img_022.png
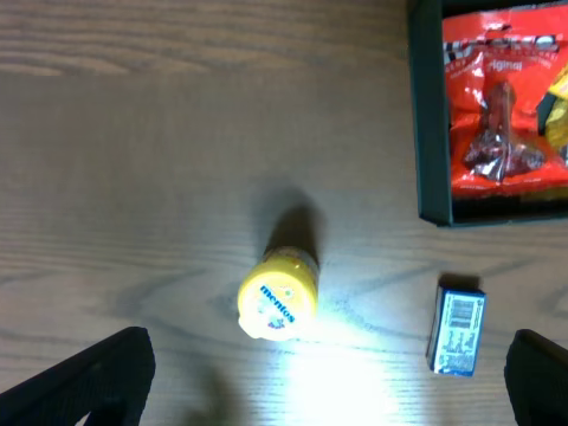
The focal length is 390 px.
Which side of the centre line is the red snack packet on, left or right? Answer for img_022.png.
right
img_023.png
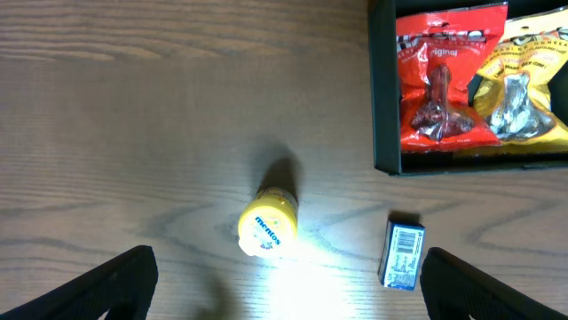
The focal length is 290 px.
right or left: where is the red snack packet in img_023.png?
right
